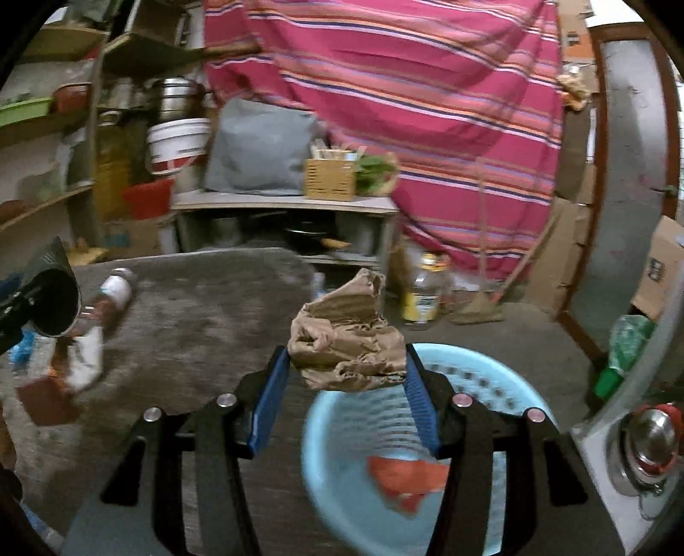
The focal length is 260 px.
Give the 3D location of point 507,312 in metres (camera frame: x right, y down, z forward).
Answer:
(0.926, 0.180, 1.269)

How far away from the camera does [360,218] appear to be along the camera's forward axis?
86.5 centimetres

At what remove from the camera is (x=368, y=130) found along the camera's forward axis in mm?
1003

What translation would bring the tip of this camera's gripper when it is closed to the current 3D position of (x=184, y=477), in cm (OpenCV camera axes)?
(-12.8, 12.1, 0.9)

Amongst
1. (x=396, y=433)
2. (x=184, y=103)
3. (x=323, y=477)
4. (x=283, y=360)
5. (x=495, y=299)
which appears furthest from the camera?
(x=495, y=299)

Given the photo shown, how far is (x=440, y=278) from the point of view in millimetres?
1087

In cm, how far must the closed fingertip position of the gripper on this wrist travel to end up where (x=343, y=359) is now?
2.3

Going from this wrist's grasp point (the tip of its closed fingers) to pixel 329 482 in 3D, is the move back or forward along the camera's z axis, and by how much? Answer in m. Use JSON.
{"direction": "forward", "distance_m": 0.021}

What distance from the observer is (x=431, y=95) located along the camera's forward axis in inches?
36.02

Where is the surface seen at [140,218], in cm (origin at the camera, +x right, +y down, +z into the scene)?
(-75.5, -23.1, 74.7)

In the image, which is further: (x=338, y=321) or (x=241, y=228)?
(x=241, y=228)

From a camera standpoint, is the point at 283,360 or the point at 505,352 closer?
the point at 283,360

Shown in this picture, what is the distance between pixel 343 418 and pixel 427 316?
93.6 centimetres

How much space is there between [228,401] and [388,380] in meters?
0.064

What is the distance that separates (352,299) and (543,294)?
1679mm

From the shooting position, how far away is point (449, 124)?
0.977 meters

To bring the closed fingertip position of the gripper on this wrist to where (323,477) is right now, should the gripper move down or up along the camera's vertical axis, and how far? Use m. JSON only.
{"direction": "down", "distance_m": 0.107}

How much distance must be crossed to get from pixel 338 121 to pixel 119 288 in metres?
1.033

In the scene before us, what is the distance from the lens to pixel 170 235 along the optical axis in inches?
30.52

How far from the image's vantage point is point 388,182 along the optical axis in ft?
3.138

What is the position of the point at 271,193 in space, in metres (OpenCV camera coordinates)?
(-0.245, -0.299, 0.845)

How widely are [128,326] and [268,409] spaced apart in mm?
364

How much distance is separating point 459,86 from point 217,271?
1.246 m

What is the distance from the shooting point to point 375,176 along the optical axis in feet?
2.953

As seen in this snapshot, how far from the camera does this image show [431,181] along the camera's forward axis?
1132 millimetres

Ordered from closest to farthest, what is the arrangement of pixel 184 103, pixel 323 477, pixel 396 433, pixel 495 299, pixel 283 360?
pixel 283 360, pixel 323 477, pixel 396 433, pixel 184 103, pixel 495 299

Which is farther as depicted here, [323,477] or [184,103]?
[184,103]
